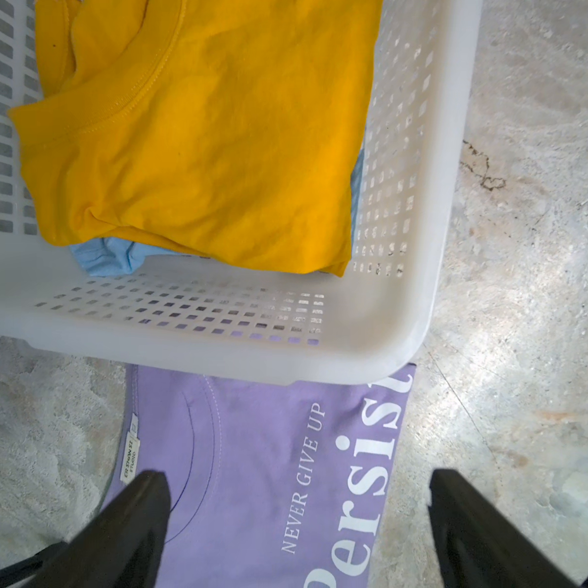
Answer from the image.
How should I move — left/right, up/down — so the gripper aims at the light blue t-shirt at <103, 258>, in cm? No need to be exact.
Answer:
left by 14, up by 1
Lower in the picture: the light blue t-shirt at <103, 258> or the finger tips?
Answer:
The finger tips
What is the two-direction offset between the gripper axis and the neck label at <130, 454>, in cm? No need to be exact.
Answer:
left by 14, down by 14
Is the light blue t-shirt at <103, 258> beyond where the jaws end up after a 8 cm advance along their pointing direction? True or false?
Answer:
True
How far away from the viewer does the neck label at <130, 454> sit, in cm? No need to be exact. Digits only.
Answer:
27
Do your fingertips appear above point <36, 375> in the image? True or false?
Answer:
False
